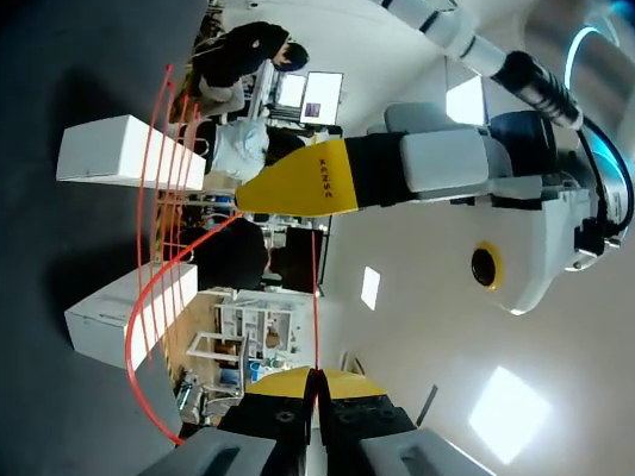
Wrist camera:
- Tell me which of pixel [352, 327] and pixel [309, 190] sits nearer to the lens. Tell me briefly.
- The nearer to the camera, of pixel [352, 327] and pixel [309, 190], is pixel [309, 190].
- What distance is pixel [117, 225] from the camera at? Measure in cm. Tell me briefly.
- From the viewpoint of this photo, pixel [117, 225] is 31 centimetres away.
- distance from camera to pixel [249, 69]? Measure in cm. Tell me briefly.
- Pixel [249, 69] is at a depth of 124 centimetres.
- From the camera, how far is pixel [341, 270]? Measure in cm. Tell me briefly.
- From the viewpoint of this photo, pixel [341, 270] is 568 centimetres away.
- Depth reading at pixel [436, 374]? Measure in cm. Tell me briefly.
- Pixel [436, 374] sits 197 centimetres from the camera.
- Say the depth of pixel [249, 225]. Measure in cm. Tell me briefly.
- Measured from the camera, pixel [249, 225] is 155 centimetres away.
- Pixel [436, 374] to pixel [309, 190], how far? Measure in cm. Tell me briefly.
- In the real scene, pixel [436, 374] and pixel [309, 190] are separated by 257 centimetres, point to point.
